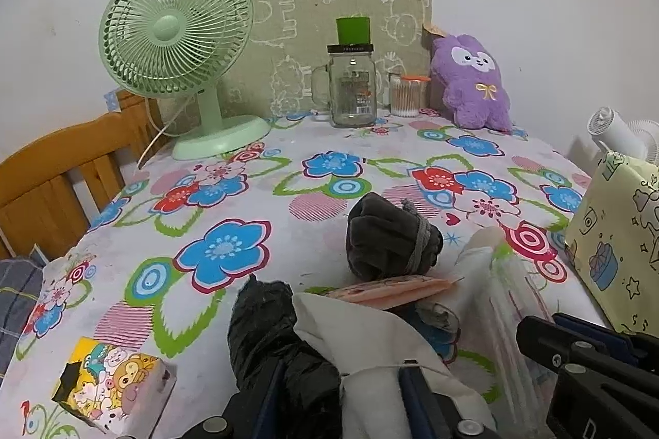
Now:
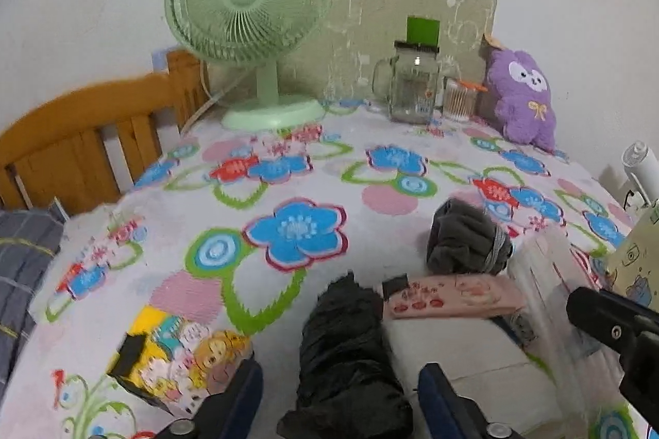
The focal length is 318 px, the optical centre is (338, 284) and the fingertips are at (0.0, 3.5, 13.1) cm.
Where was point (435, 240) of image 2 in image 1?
[349, 245]
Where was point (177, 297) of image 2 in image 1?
[116, 327]
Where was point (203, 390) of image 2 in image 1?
[118, 408]
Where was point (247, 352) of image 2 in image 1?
[158, 372]
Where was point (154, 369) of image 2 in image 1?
[86, 393]
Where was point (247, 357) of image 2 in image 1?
[160, 377]
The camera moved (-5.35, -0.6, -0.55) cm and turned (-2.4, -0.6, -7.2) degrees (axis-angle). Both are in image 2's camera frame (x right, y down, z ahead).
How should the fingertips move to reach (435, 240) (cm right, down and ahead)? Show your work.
In image 1: (349, 245)
Lens distortion: small
Corrected for the turn = (349, 245) rotated by (2.4, 0.6, 7.2) degrees = (358, 233)
Disparity in x = 358 - 435 = -77 px
Pixels from centre = 358 - 338 = 20 px
Depth = (focal length * move right - pixels from centre * move ahead) / disparity = (318 * (-5.35) - 20 * (-0.55)) / (-77) = (-1701.3 - (-11)) / (-77) = -1690.3 / (-77) = 22.0 cm
Right of the camera ≈ 7.0 cm
Down from the camera ≈ -3.1 cm
Offset = (right, down, depth) - fingertips = (7.0, -3.1, 22.0) - (0.0, 3.5, 13.1) = (7.0, -6.6, 8.9) cm
If I closed now, would that point be between the fingertips? no
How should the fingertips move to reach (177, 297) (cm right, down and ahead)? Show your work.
In image 1: (116, 327)
Lens distortion: too large to triangulate
Depth by eye ≈ 20.0 cm
Right of the camera ≈ -11.1 cm
Down from the camera ≈ 0.9 cm
Offset = (right, down, depth) - fingertips = (-11.1, 0.9, 20.0) - (0.0, 3.5, 13.1) = (-11.1, -2.6, 6.9) cm
If I closed now, would that point be between the fingertips? no
